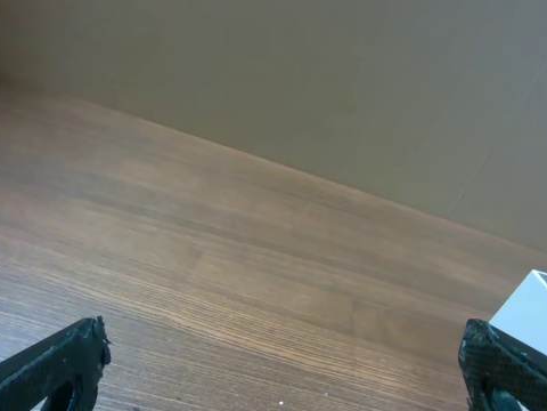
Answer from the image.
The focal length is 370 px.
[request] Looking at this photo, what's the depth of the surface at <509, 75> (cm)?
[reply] 52.2 centimetres
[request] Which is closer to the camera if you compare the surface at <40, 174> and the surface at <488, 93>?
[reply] the surface at <40, 174>
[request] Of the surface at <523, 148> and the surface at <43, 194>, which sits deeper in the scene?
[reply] the surface at <523, 148>
